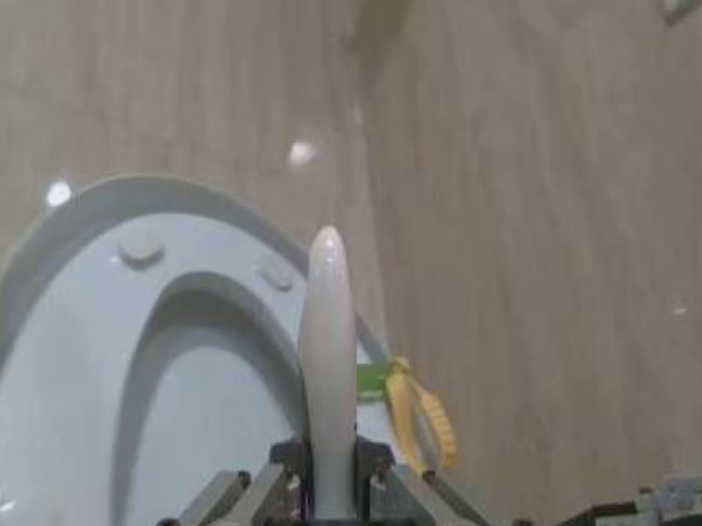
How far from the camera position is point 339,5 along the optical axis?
128.7 centimetres

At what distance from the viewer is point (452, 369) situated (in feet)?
2.78

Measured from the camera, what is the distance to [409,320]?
3.072ft

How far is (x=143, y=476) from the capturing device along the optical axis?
39.9cm

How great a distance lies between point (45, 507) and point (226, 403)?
0.622ft

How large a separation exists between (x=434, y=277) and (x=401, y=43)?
0.38 m

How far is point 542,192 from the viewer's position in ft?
2.54

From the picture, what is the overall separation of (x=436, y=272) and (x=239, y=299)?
0.48 metres

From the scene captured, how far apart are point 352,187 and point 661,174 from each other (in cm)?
54.3

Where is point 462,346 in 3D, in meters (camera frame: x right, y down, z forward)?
(0.172, 0.098, 0.842)

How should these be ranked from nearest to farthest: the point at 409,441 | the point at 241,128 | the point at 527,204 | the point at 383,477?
the point at 383,477 < the point at 409,441 < the point at 527,204 < the point at 241,128

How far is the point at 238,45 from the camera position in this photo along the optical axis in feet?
3.31

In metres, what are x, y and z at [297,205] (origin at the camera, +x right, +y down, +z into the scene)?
(-0.099, -0.077, 0.946)

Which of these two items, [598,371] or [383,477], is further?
[598,371]

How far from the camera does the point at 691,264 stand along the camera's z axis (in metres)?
0.62

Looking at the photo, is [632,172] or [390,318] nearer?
[632,172]

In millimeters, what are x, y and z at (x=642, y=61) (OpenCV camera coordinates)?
(361, -188, 692)

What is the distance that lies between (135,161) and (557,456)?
67.3cm

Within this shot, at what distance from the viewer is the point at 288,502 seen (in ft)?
0.50

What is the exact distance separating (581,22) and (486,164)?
0.19m

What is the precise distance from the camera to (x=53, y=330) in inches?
14.39

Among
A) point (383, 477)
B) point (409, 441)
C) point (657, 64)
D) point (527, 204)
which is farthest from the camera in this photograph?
point (527, 204)
